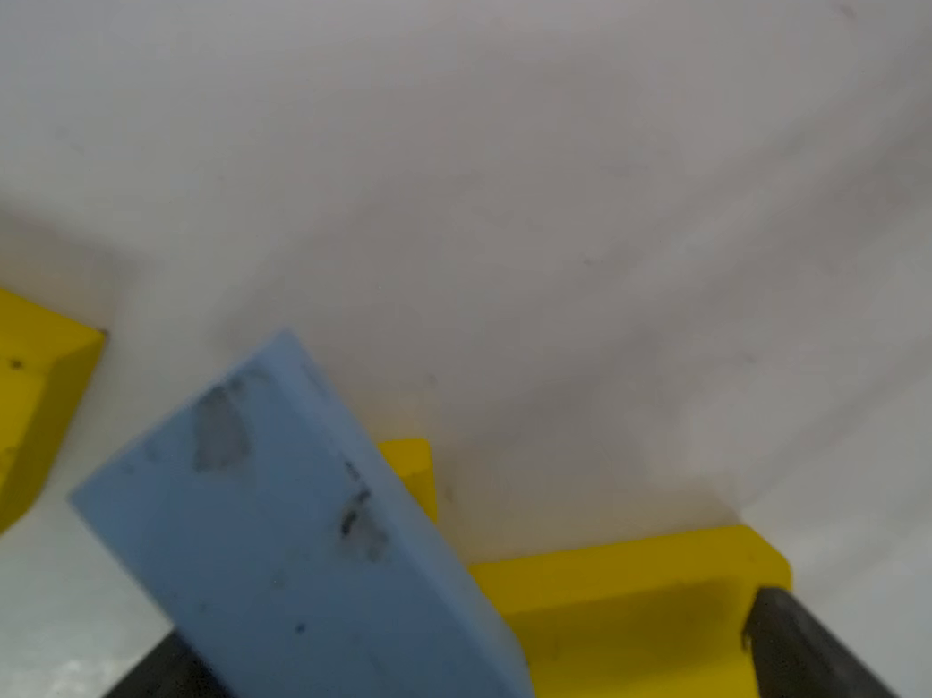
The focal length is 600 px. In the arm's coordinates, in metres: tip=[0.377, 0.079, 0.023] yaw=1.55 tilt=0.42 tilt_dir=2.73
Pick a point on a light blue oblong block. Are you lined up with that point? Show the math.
Light blue oblong block: pixel (254, 509)
Spot straight below the gripper: (497, 632)
Gap right in the image ≈ -0.032 m
Gap up in the image ≈ 0.029 m
Image right, in the arm's axes = (cos(yaw), sin(yaw)) = (cos(1.55), sin(1.55)) = (0.021, 1.000)
Image up, in the arm's axes = (-sin(yaw), cos(yaw)) = (-1.000, 0.021)
Move = gap right * image right + gap up * image up = -0.032 * (0.021, 1.000) + 0.029 * (-1.000, 0.021) = (-0.030, -0.031) m
Target = tip + move = (0.377, 0.079) + (-0.030, -0.031) = (0.347, 0.048) m
Distance to move = sqrt((-0.030)^2 + (-0.031)^2) = 0.043 m
Lined up (within 0.02 m)? 0.043 >= 0.02, so no
